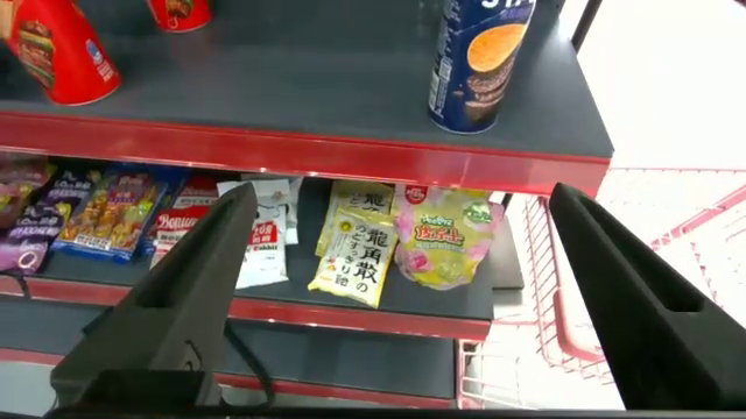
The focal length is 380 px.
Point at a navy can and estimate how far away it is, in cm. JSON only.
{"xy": [485, 23], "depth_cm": 26.2}
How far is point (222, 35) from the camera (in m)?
0.457
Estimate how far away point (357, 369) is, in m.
1.004
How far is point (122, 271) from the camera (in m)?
0.720
